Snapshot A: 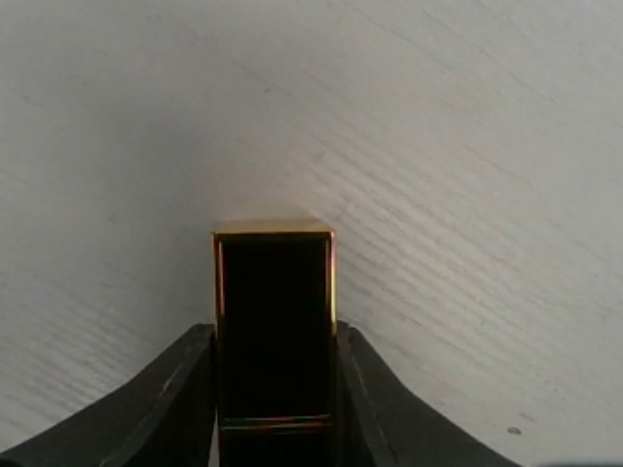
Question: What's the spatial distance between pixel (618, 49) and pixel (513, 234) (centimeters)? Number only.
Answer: 4.5

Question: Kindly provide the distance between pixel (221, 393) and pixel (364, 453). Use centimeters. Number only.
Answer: 5.8

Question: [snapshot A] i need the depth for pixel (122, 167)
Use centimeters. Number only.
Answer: 14.5

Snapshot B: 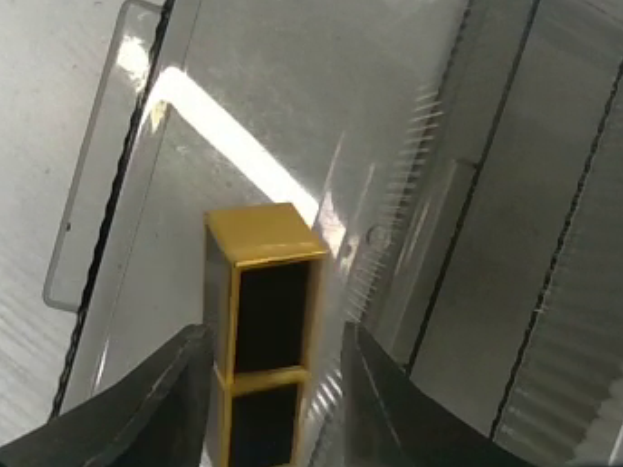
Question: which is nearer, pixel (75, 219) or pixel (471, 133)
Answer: pixel (75, 219)

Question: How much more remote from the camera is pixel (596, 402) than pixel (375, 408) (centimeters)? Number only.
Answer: 5.1

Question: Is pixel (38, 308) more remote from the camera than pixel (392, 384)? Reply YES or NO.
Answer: YES

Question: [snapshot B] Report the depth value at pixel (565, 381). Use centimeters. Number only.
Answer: 16.1

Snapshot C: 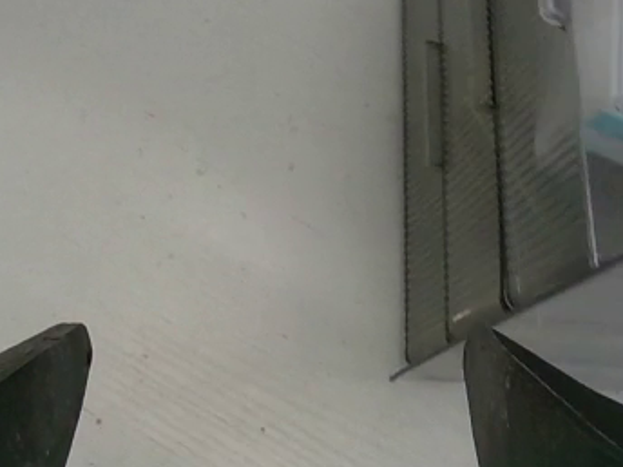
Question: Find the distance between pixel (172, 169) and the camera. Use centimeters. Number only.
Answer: 35.5

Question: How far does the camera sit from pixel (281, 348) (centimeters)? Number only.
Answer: 33.4

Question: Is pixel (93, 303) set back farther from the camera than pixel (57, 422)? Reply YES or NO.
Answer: YES

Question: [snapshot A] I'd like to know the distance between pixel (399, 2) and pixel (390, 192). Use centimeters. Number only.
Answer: 3.9

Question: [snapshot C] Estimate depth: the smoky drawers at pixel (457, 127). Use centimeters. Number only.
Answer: 32.0

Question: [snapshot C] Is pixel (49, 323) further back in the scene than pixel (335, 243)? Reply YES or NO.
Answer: NO

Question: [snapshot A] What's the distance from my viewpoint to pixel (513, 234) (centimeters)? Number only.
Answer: 15.5

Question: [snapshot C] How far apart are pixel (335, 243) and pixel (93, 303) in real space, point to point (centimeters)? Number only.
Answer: 12.2

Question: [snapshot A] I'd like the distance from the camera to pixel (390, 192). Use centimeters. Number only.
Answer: 15.2

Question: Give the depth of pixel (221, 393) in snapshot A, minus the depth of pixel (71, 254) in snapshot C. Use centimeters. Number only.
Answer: -19.2

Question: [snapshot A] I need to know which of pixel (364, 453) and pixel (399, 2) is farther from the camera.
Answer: pixel (399, 2)

